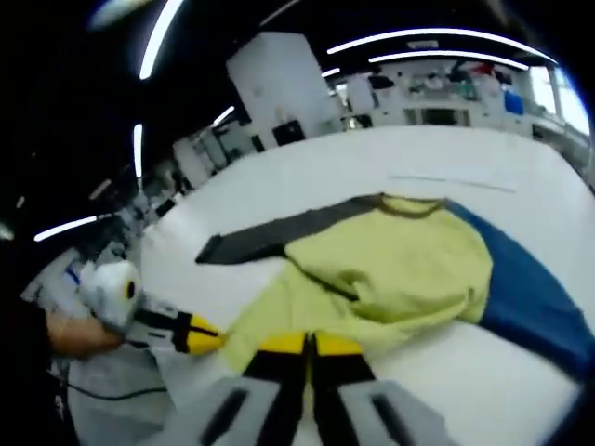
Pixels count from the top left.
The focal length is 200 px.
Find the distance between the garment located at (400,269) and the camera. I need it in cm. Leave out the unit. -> 18.0
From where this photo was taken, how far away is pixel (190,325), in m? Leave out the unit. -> 0.199
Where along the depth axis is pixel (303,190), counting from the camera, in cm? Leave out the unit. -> 47.9
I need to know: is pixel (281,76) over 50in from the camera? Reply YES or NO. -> YES
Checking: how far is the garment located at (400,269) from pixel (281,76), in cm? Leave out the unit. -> 293.6
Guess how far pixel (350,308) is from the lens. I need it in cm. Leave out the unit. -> 18.5
